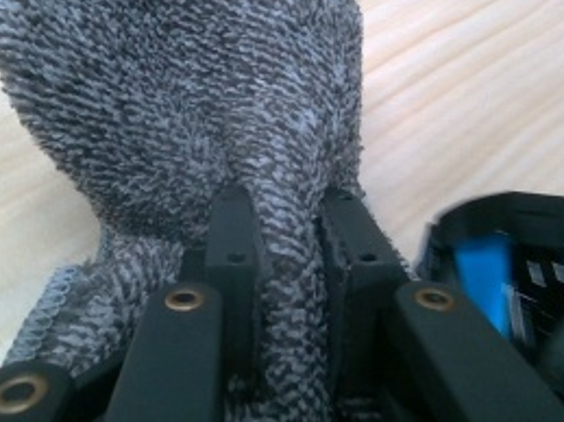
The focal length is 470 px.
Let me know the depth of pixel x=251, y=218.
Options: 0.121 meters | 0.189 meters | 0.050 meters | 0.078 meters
0.078 meters
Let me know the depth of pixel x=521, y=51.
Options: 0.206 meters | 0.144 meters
0.206 meters
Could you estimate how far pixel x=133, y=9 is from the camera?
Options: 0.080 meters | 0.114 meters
0.080 meters
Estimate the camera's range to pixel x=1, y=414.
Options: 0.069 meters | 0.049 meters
0.049 meters
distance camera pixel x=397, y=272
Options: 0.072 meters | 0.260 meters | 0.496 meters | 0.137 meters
0.072 meters
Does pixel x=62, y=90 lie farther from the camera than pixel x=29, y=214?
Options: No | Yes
No
